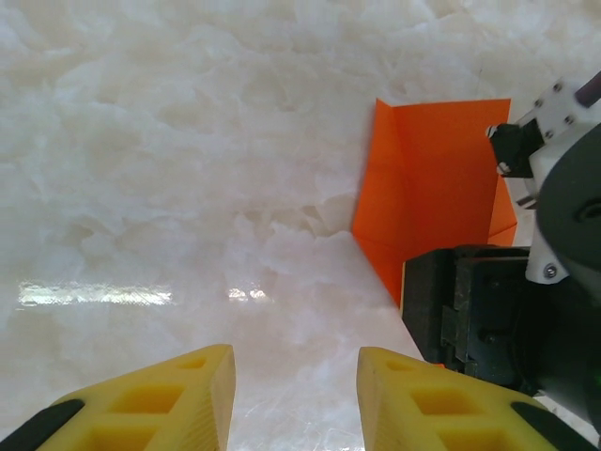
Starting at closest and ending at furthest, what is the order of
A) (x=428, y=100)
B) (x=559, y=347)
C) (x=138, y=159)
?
(x=559, y=347) < (x=138, y=159) < (x=428, y=100)

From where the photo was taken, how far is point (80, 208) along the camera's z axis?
0.670ft

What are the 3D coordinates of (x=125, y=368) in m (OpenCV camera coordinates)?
(-0.091, 0.076, 0.198)

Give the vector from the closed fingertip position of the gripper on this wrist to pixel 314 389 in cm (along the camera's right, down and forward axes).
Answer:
(1.1, 6.2, 12.6)

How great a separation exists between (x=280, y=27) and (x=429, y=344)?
8.59 inches

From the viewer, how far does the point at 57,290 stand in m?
0.196

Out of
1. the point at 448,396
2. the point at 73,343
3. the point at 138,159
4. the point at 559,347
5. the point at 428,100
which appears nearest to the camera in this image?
the point at 448,396

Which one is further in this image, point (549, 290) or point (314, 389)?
point (314, 389)

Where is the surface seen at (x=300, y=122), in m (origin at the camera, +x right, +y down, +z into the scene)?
(0.004, -0.069, 0.242)

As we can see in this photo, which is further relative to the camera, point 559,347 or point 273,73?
point 273,73

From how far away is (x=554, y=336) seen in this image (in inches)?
4.82

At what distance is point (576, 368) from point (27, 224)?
0.251 m

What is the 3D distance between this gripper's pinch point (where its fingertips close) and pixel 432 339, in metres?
0.091

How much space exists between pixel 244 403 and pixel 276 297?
6.2 cm

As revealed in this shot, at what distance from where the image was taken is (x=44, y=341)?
191mm

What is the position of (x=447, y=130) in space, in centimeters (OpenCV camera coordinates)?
(10.0, -6.4, 24.0)

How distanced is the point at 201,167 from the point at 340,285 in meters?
0.112

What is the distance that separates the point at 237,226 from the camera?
223 millimetres

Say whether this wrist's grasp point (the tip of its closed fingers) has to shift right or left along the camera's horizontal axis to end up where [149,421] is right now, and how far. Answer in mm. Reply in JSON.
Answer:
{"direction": "left", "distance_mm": 24}

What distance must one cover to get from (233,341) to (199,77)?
0.163 meters

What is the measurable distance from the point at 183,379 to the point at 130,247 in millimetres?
154

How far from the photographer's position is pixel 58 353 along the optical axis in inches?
7.55

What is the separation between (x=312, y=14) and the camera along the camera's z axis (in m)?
0.257

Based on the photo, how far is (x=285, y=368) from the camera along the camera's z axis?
21.8 centimetres

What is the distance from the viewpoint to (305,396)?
0.218 m

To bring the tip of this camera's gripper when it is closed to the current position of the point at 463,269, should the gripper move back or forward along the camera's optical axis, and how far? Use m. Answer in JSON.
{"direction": "forward", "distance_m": 0.052}

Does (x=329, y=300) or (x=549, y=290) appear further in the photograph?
(x=329, y=300)
